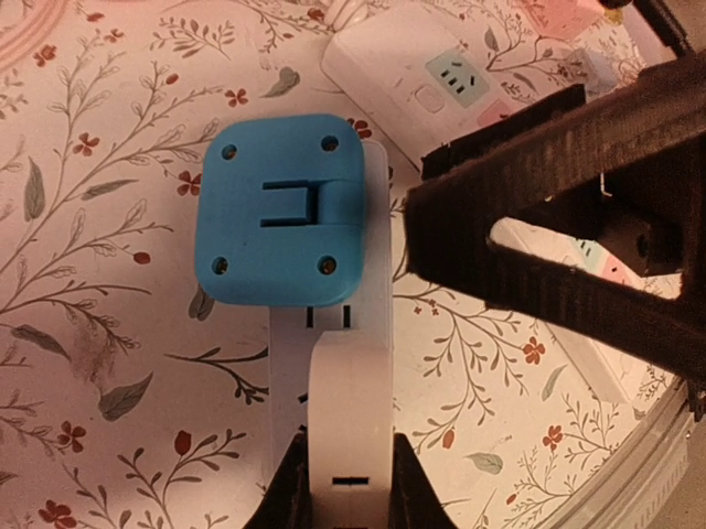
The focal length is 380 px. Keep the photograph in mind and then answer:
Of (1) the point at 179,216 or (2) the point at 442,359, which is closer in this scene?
(1) the point at 179,216

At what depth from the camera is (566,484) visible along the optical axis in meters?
0.200

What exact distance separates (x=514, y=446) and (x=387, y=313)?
5.71 inches

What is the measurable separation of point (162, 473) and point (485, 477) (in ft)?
0.563

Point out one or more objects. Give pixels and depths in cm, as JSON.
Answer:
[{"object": "strip", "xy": [375, 287], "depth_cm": 12.4}, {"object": "white adapter block", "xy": [351, 408], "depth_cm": 6.7}]

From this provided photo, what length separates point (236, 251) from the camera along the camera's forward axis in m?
0.115

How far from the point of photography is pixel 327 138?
11.9cm

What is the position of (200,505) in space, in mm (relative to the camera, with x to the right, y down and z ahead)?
(-68, 112, 137)

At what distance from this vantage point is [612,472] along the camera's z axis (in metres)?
0.216

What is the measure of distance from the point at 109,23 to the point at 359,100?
16.3 centimetres

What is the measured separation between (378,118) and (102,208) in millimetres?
150

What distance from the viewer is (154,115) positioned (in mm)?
166

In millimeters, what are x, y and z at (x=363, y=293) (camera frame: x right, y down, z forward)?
(5, 11, 124)

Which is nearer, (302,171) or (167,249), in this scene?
(302,171)

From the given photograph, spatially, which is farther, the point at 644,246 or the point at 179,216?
the point at 179,216

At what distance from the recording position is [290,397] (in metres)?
0.122

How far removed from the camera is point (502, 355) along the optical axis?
0.660 ft

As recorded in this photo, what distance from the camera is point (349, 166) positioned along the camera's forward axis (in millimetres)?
116
